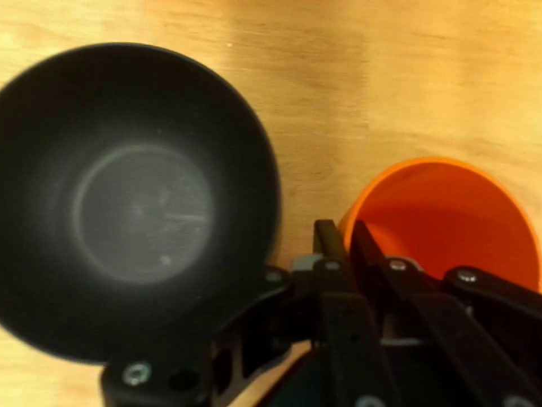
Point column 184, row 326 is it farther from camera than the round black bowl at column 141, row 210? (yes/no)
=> no
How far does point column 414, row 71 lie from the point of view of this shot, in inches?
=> 12.4
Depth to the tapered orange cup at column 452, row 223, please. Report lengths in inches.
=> 7.5
